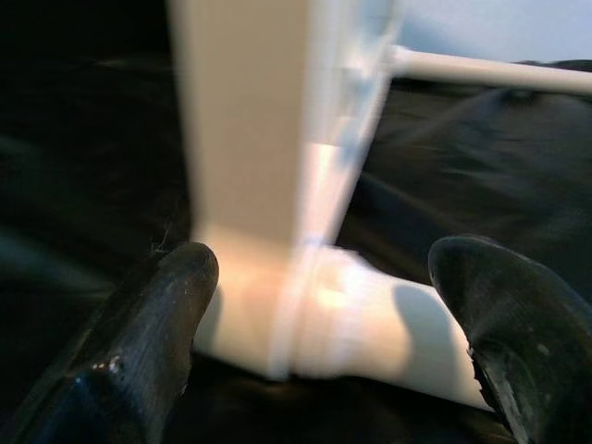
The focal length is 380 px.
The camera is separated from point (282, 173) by 109mm.
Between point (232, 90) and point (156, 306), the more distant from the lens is point (232, 90).
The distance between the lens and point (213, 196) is 120mm.
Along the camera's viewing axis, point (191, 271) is 81mm out.
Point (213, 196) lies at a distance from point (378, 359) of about 75mm.
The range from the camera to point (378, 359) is 120mm.
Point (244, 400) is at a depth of 125mm.
